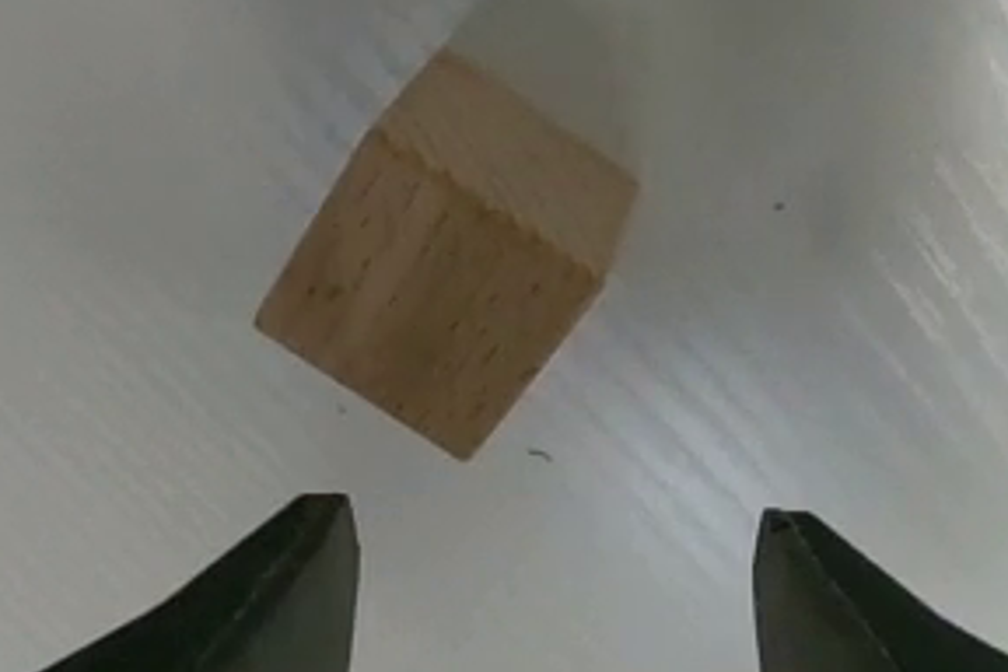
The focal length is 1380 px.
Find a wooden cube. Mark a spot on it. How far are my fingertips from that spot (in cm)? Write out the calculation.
Where the fingertips would meet: pixel (542, 543), depth: about 14.9 cm
Wooden cube: pixel (460, 246), depth: about 14.6 cm
Ahead = object depth - fingertip depth = 14.6 - 14.9 = -0.3 cm
Right of the fingertips: about -0.9 cm
Down from the fingertips: about -3.2 cm
Total distance = sqrt(ahead^2 + right^2 + down^2) = sqrt((-0.3)^2 + (-0.9)^2 + (-3.2)^2) = 3.3 cm
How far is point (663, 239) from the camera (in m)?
0.174
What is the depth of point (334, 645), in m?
0.140
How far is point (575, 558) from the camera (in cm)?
20.0
